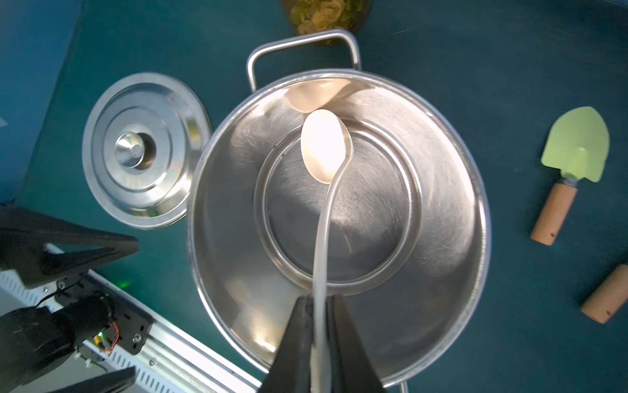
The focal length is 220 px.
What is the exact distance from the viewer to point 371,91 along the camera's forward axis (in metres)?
0.205

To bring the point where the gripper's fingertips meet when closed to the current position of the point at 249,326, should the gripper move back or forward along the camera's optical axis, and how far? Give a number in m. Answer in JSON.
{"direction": "forward", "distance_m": 0.122}

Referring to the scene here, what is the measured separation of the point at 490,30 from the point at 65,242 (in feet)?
1.794

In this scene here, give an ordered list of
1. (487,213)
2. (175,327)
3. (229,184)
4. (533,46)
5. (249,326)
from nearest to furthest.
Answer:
(487,213) < (249,326) < (229,184) < (533,46) < (175,327)

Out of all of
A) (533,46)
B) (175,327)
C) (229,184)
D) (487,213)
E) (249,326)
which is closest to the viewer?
(487,213)

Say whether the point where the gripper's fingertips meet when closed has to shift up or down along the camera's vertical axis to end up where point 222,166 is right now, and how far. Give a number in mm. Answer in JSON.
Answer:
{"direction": "up", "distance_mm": 70}

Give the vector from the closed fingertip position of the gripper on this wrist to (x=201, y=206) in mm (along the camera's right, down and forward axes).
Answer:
(-106, -34, 112)

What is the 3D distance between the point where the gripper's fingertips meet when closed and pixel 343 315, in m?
0.021

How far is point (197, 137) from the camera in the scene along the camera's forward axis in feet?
1.228

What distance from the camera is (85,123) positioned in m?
0.420

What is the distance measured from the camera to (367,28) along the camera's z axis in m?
0.347

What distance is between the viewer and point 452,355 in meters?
0.340

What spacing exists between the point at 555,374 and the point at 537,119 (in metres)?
0.349

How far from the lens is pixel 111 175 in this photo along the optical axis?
398 mm

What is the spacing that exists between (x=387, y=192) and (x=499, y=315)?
240 millimetres

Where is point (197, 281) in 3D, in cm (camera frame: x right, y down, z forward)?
(-10.1, 7.6, 19.1)

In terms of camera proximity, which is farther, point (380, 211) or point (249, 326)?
point (380, 211)

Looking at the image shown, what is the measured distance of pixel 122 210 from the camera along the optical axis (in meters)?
0.404

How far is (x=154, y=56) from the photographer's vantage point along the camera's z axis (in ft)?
1.300

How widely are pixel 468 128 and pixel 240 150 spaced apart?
330mm

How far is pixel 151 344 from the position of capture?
402 mm

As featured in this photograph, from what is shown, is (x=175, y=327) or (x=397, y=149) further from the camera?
(x=175, y=327)

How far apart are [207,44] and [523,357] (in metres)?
0.685

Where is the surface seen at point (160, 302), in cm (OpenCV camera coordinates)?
(-28.0, 19.7, 40.2)

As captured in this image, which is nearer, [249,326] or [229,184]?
[249,326]

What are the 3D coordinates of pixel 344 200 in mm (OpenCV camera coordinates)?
(50, 20, 353)

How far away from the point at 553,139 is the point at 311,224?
370 mm
